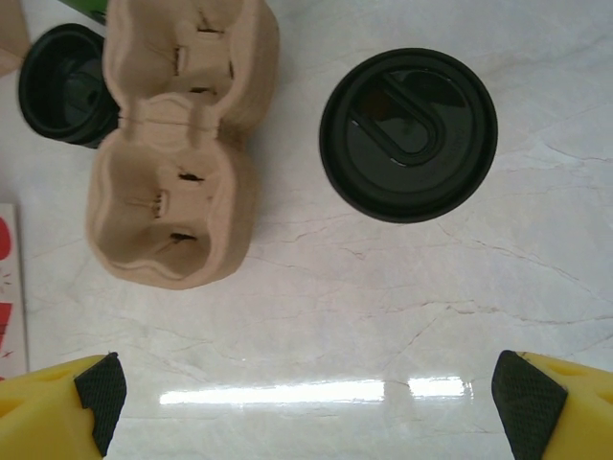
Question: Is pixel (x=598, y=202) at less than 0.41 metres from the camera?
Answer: Yes.

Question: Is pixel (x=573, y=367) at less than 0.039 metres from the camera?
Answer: No.

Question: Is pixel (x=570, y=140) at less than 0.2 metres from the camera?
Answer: No.

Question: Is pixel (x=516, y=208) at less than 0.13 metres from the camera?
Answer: No.

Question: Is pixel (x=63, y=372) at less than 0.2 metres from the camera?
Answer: Yes.

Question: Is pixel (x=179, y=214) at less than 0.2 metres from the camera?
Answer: No.

